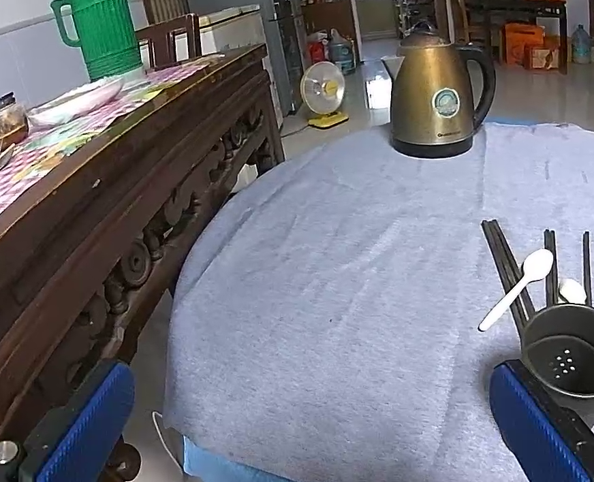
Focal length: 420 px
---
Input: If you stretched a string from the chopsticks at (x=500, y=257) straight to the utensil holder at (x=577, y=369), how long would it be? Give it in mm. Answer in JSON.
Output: {"estimate_mm": 201}
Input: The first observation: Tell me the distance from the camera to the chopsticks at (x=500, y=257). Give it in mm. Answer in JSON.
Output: {"estimate_mm": 439}
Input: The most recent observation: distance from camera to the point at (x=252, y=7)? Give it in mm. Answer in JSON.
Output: {"estimate_mm": 2151}
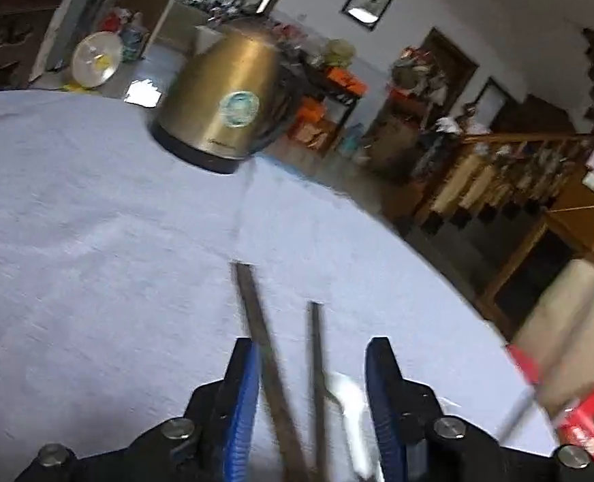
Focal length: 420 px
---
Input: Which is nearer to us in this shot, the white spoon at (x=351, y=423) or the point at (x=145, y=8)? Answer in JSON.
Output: {"estimate": "white spoon at (x=351, y=423)"}
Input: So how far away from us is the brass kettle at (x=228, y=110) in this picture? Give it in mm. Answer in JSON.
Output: {"estimate_mm": 558}
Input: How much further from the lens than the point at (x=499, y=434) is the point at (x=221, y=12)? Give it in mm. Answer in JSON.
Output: {"estimate_mm": 3775}
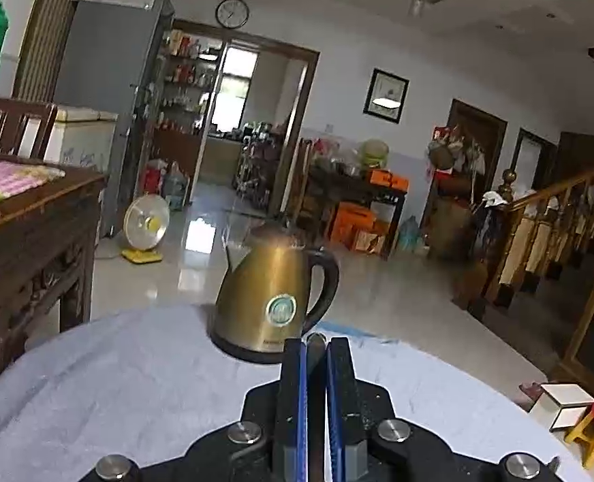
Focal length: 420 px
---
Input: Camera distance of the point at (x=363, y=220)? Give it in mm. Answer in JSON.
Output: {"estimate_mm": 4348}
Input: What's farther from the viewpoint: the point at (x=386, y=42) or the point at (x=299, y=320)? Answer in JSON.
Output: {"estimate": "point at (x=386, y=42)"}
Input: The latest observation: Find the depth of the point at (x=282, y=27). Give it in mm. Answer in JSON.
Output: {"estimate_mm": 4217}
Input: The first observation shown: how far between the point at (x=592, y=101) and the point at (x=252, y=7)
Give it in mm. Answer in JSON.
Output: {"estimate_mm": 2581}
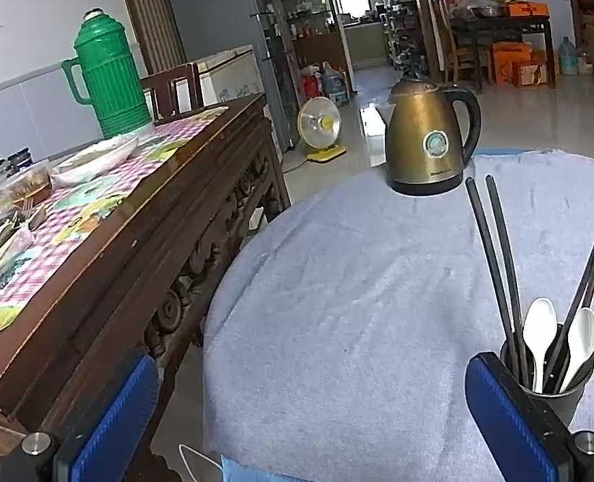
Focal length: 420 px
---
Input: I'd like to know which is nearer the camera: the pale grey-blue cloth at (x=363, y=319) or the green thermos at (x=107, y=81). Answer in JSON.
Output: {"estimate": "pale grey-blue cloth"}
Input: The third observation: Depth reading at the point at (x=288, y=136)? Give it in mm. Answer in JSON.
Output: {"estimate_mm": 4638}
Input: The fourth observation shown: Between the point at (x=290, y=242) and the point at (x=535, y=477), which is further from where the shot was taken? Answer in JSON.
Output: {"estimate": "point at (x=290, y=242)"}
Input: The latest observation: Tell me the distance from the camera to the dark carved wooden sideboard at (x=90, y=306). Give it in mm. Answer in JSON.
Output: {"estimate_mm": 373}
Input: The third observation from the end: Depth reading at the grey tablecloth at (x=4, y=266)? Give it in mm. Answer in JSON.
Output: {"estimate_mm": 227}
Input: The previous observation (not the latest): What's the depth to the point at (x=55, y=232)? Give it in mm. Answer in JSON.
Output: {"estimate_mm": 608}
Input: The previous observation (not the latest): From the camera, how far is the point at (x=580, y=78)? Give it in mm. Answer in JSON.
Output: {"estimate_mm": 4146}
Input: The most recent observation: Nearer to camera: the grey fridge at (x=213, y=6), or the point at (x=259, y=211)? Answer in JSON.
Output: {"estimate": "point at (x=259, y=211)"}
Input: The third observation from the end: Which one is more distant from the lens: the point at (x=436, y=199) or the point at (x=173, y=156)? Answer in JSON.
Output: {"estimate": "point at (x=436, y=199)"}
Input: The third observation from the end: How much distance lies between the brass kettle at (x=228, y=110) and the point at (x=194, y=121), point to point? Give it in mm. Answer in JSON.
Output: {"estimate_mm": 50}
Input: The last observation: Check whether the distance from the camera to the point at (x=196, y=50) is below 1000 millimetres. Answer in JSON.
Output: {"estimate": false}
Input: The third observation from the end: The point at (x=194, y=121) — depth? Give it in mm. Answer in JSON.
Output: {"estimate_mm": 550}
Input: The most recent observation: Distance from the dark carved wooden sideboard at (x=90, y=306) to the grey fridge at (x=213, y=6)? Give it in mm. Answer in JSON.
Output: {"estimate_mm": 2865}
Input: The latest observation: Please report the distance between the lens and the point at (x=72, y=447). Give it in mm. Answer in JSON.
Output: {"estimate_mm": 71}
